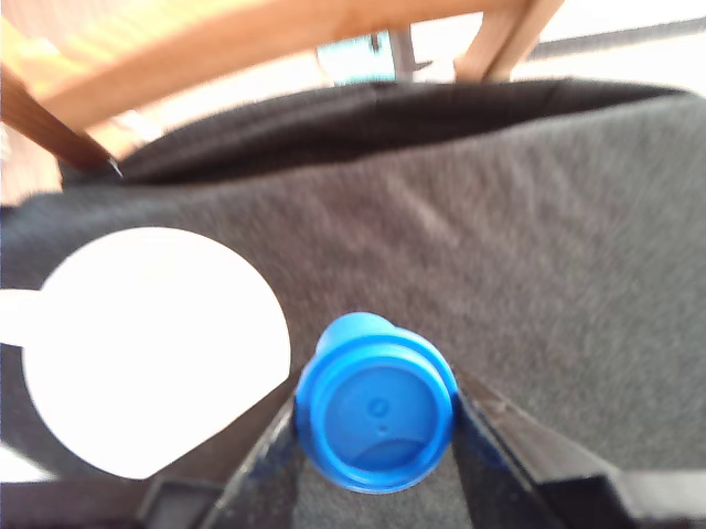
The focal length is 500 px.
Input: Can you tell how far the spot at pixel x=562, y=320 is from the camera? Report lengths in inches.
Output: Somewhere near 10.8 in.
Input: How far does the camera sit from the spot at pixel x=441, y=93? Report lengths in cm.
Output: It's roughly 27.8 cm from the lens.
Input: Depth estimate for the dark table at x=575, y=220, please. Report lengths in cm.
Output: Roughly 27.3 cm from the viewpoint.
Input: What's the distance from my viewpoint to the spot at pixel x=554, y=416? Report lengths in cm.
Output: 27.5 cm.
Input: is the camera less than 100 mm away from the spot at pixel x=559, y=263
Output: No.
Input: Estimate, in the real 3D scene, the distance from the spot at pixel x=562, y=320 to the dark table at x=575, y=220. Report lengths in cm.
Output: It comes to 5.5 cm.
